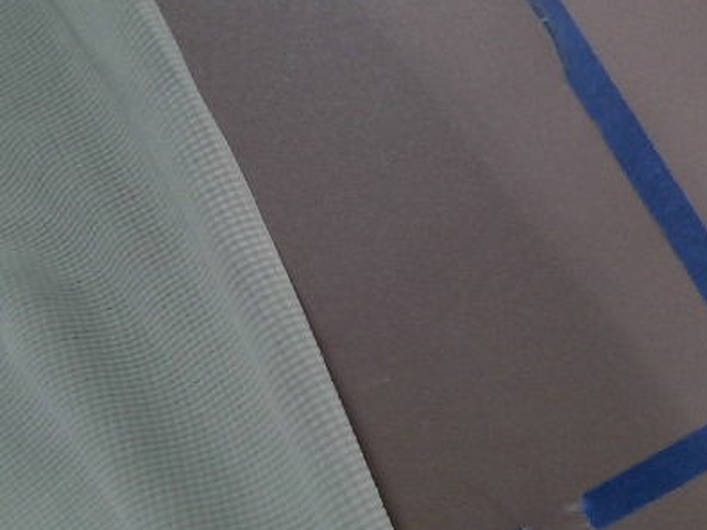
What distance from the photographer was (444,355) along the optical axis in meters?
0.217

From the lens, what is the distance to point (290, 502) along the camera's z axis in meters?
0.191

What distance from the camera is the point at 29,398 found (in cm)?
22.8

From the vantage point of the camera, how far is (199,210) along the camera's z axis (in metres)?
0.212

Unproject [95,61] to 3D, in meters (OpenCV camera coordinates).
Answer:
(-0.071, -0.056, 0.234)

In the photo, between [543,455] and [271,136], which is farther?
[271,136]

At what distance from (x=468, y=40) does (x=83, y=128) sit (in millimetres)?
108

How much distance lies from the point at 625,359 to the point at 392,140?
0.085 m

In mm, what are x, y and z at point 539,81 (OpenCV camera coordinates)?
(50, -49, 224)

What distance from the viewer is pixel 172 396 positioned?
0.209m

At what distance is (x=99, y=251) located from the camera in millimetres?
224

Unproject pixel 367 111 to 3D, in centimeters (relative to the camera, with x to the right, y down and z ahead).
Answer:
(0.4, -4.2, 23.0)

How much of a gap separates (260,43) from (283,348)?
9.1 centimetres

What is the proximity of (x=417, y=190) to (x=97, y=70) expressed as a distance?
0.094 m

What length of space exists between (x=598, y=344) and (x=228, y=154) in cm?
10.6

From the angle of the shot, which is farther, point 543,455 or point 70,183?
point 70,183

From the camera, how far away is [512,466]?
21.1cm

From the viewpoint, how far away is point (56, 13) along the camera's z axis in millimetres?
242

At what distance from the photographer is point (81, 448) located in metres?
0.210

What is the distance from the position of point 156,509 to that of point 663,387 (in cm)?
13.0

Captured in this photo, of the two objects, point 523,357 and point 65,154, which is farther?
point 65,154
